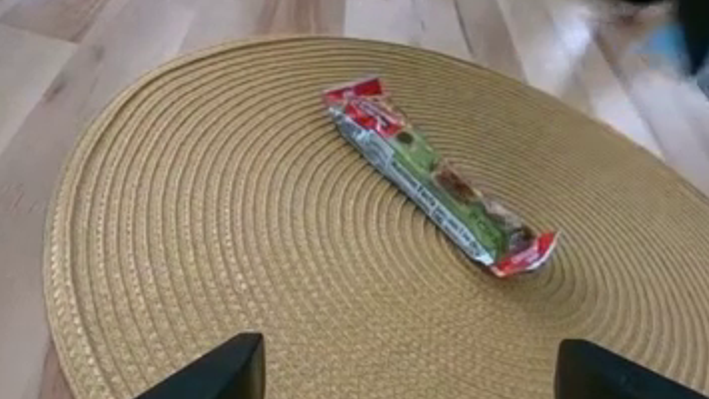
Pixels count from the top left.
Prompt: Give me the depth of pixel [474, 174]. In centimeters, please. Leave out the unit.
Response: 33.5

Prompt: Depth estimate for pixel [418, 176], please. In centimeters, please. Leave out the unit.
Response: 29.6

Prompt: Give me the depth of pixel [356, 312]. In centimeters, please. Leave out the unit.
Response: 23.8

